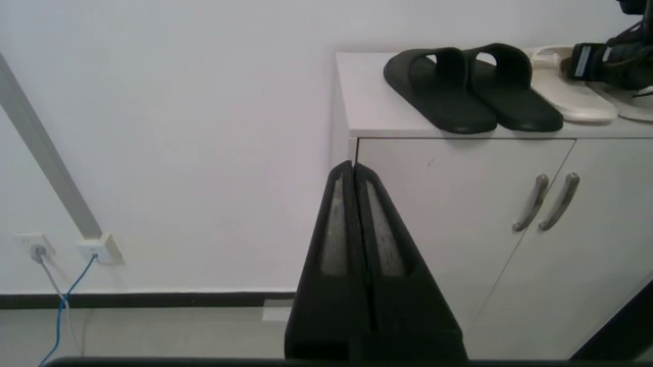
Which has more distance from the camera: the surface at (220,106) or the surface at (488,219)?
the surface at (220,106)
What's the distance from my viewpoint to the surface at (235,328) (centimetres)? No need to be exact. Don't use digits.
eighty-four centimetres
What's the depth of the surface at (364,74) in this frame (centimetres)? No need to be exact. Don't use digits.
forty-two centimetres
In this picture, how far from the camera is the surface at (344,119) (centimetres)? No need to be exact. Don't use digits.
thirty-four centimetres
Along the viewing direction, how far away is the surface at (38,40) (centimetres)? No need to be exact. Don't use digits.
forty-eight centimetres
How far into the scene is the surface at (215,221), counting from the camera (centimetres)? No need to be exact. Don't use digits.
seventy-one centimetres
